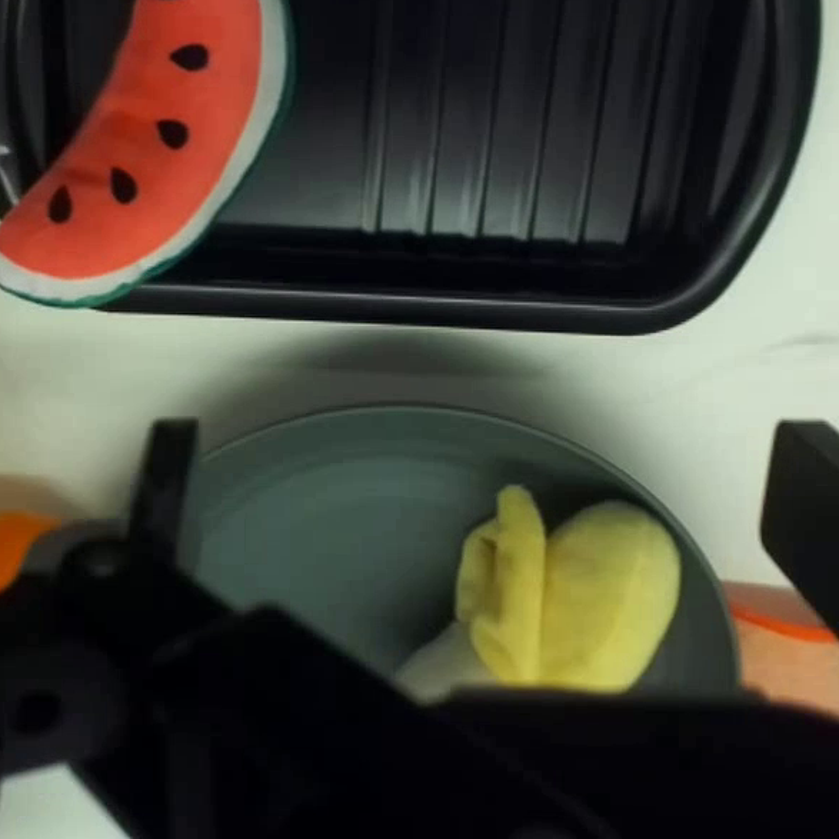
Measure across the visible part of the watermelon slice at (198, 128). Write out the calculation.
Real size ≈ 4.9 cm
Opposite edges: (105, 82), (255, 156)
Size in pixels = √((255 − 105)² + (156 − 82)²) = 167 px
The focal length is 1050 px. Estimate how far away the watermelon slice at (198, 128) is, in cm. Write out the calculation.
Distance = focal length × real size ÷ size in pixels = 1050 × 4.9 ÷ 167 = 30.8 cm
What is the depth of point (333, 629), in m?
0.420
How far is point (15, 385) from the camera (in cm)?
39.0
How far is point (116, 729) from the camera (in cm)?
11.6
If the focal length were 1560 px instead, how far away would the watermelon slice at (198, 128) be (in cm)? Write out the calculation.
Distance = focal length × real size ÷ size in pixels = 1560 × 4.9 ÷ 167 = 45.8 cm
